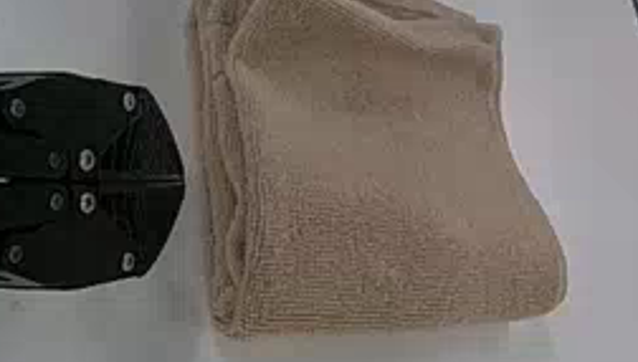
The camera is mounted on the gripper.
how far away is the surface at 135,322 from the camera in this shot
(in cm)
Depth: 22.7 centimeters.
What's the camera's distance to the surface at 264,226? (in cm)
It's roughly 22.9 centimeters from the lens.
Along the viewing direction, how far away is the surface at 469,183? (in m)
0.305 meters or so.
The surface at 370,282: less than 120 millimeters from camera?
no
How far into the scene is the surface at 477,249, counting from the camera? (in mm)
Around 277 millimeters.
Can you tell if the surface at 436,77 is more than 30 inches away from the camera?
no
